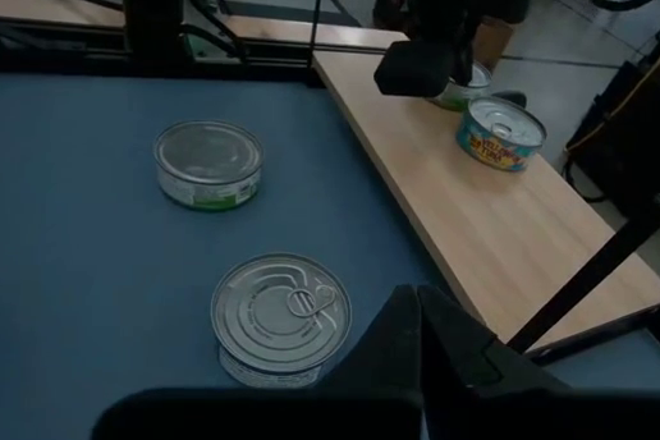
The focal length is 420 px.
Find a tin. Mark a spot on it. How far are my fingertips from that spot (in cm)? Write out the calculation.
Where the fingertips would meet: pixel (412, 303), depth ≈ 10.9 cm
Tin: pixel (207, 151), depth ≈ 33.8 cm
Ahead = object depth - fingertip depth = 33.8 - 10.9 = 22.9 cm
Right of the fingertips ≈ -14.5 cm
Down from the fingertips ≈ -8.5 cm
Distance = sqrt(ahead^2 + right^2 + down^2) = sqrt(22.9^2 + (-14.5)^2 + (-8.5)^2) = 28.4 cm
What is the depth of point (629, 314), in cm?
32.1
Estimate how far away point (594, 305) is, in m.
0.315
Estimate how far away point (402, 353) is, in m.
0.069
